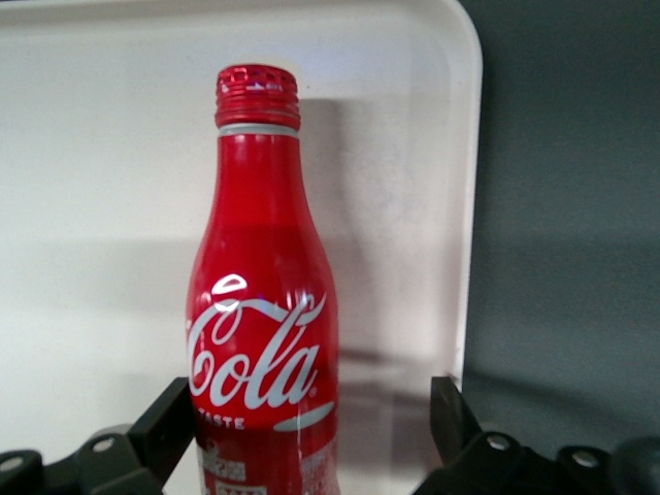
the tray at (103, 155) depth value: 18.0 centimetres
the bottle at (264, 309) vs the spot at pixel (120, 304) closest: The bottle at (264, 309)
depth diff the spot at pixel (444, 304) - the spot at pixel (257, 203): 3.8 centimetres
